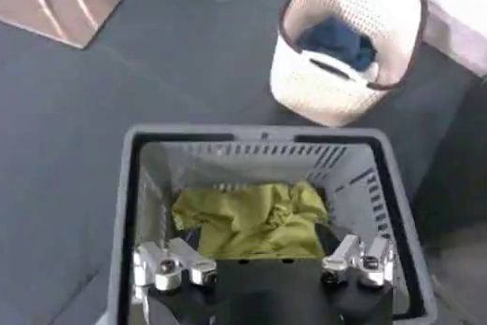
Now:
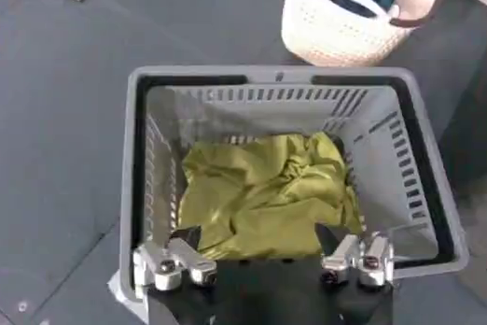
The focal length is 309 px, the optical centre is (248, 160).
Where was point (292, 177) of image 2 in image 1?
[276, 225]
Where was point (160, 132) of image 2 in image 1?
[152, 181]
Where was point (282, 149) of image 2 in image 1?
[267, 198]
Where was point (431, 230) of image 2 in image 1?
[403, 282]
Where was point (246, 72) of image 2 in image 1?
[234, 131]
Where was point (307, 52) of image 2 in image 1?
[294, 105]
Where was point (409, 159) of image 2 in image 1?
[383, 214]
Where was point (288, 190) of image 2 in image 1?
[272, 238]
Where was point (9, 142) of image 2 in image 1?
[6, 183]
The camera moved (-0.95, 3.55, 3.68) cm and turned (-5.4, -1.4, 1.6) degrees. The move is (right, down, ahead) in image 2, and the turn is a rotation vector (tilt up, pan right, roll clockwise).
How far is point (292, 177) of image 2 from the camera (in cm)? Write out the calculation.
In image 1: (276, 225)
Lens distortion: small
Corrected for the turn = (276, 225) rotated by (5.4, 1.4, -1.6) degrees = (285, 194)
Shift in y = 194 - 177 = 17 px
Pixels from centre = 194 - 160 = 34 px
Depth = (focal length · move down - pixels from centre · move ahead) / shift = (309 · 3.55 - 34 · 3.68) / 17 = (1096.95 - 125.12) / 17 = 971.83 / 17 = 57.2 cm
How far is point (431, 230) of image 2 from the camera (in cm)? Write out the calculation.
In image 1: (403, 282)
Lens distortion: small
Corrected for the turn = (403, 282) rotated by (5.4, 1.4, -1.6) degrees = (410, 246)
Shift in x = 410 - 431 = -21 px
Pixels from centre = 410 - 248 = 162 px
Depth = (focal length · move right - pixels from centre · move ahead) / shift = (309 · (-0.95) - 162 · 3.68) / (-21) = (-293.55 - 596.16) / (-21) = -889.71 / (-21) = 42.4 cm
